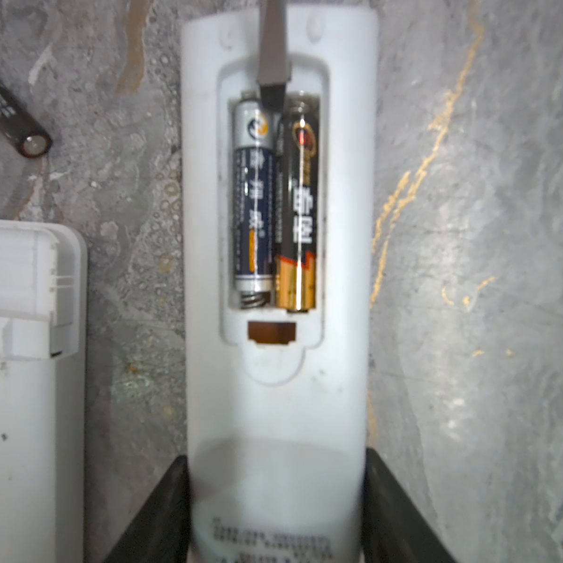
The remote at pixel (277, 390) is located 3 centimeters from the end effector's fingertips.
